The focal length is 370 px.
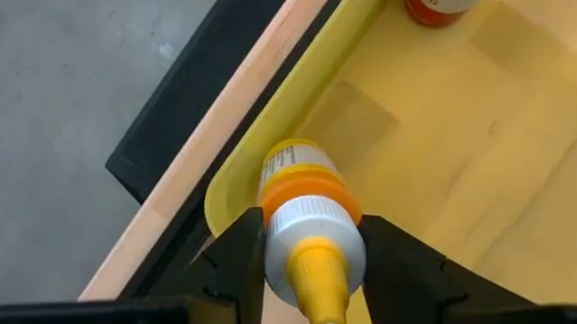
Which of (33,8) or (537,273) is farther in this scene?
(33,8)

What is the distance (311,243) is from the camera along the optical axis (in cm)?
9.0

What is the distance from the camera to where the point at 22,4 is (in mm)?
1132

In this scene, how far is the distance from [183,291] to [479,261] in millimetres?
188

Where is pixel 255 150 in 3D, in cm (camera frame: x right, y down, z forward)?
(-1.4, -0.5, 15.4)

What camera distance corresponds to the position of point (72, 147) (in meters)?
1.113

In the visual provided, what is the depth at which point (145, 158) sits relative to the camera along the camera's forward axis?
0.553 meters

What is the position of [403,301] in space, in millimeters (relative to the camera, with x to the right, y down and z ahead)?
(24, 29, 77)

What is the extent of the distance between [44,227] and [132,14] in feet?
2.315

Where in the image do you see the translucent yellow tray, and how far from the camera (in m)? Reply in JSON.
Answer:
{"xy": [508, 172], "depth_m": 0.200}

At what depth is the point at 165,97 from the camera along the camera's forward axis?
0.554m

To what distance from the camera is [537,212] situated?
19.9 cm

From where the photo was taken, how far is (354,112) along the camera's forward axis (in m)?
0.206

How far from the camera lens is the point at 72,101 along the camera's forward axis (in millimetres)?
1113

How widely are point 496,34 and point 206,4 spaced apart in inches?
39.92

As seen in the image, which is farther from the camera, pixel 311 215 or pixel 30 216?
pixel 30 216

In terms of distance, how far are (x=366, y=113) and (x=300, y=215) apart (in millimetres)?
125

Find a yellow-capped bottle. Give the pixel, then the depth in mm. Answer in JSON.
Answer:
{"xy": [306, 228], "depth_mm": 92}

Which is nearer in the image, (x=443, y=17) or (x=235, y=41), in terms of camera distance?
(x=443, y=17)
